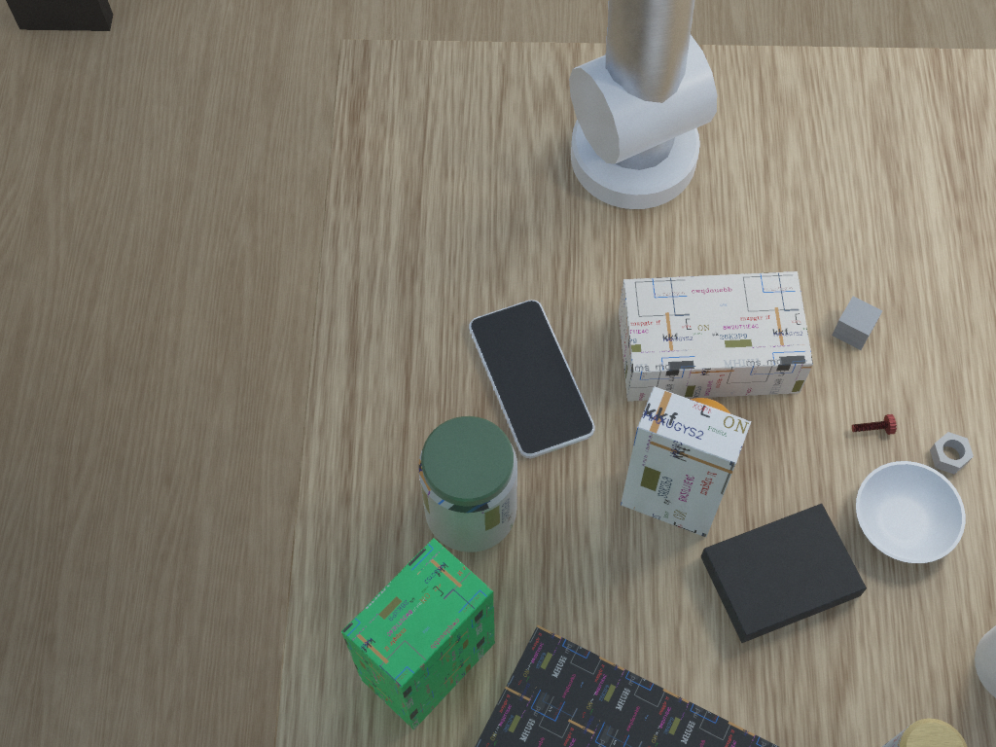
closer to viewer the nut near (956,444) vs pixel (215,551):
the nut near (956,444)
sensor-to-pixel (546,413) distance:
1.31m
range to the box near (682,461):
1.13m
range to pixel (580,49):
1.51m
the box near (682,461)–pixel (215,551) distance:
1.04m
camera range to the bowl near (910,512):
1.26m
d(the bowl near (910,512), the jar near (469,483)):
0.43m
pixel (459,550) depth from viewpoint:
1.25m
